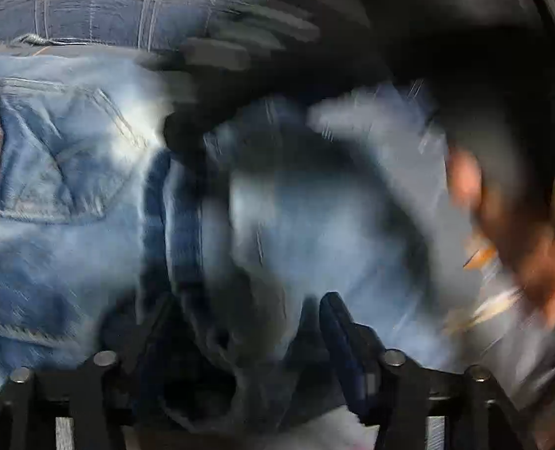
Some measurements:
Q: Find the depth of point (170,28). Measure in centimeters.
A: Roughly 32.0 centimeters.
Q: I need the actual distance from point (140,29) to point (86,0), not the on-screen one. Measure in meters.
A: roughly 0.089 meters
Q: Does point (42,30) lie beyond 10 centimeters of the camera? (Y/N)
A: Y
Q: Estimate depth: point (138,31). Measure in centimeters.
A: 30.8 centimeters, roughly.
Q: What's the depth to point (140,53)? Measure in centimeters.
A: 31.6 centimeters.
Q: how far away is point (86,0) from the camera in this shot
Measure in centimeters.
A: It's 24.9 centimeters away.
